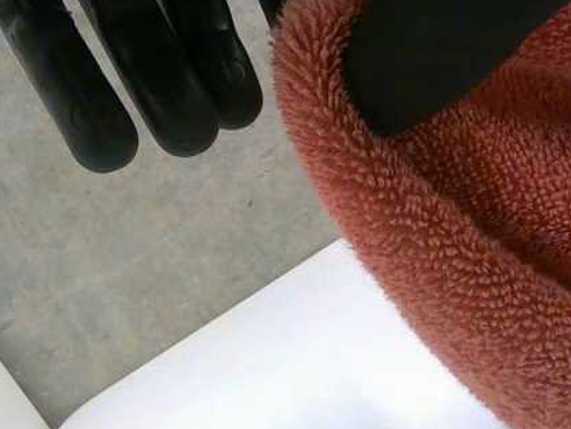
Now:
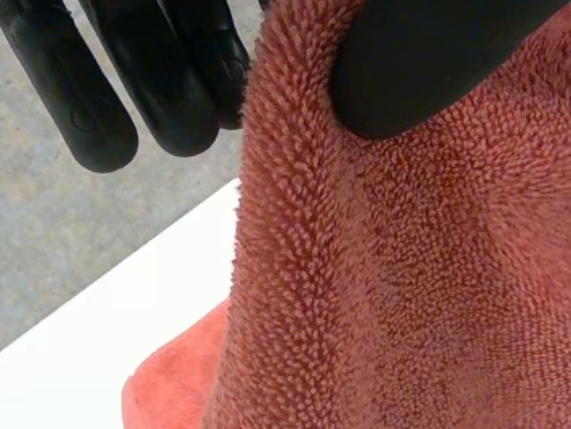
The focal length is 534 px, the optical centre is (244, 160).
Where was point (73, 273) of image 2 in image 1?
[207, 301]
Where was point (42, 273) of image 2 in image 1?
[179, 298]
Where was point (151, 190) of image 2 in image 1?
[286, 225]
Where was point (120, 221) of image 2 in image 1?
[254, 254]
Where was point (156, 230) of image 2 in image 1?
[289, 265]
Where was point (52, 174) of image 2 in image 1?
[194, 204]
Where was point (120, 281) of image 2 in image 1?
[256, 315]
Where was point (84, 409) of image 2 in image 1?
out of view
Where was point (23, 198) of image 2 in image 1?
[167, 226]
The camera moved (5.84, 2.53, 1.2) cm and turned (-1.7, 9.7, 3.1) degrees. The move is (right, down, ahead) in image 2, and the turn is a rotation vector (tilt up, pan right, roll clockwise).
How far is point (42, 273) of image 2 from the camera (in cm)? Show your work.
In image 1: (179, 298)
Lens distortion: small
Corrected for the turn = (179, 298) rotated by (1.7, -9.7, -3.1) degrees = (93, 292)
Disparity in x = 93 − 42 = 51 px
Pixels from centre = 93 − 244 = -151 px
Depth = (focal length × move right − pixels from centre × move ahead) ÷ disparity = (534 × 5.84 − (-151) × 1.2) ÷ 51 = (3118.56 − (-181.2)) ÷ 51 = 3299.76 ÷ 51 = 64.7 cm
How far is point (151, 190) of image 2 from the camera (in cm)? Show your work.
In image 1: (286, 225)
Lens distortion: small
Corrected for the turn = (286, 225) rotated by (1.7, -9.7, -3.1) degrees = (198, 209)
Disparity in x = 198 − 151 = 47 px
Pixels from centre = 198 − 244 = -46 px
Depth = (focal length × move right − pixels from centre × move ahead) ÷ disparity = (534 × 5.84 − (-46) × 1.2) ÷ 47 = (3118.56 − (-55.2)) ÷ 47 = 3173.76 ÷ 47 = 67.5 cm
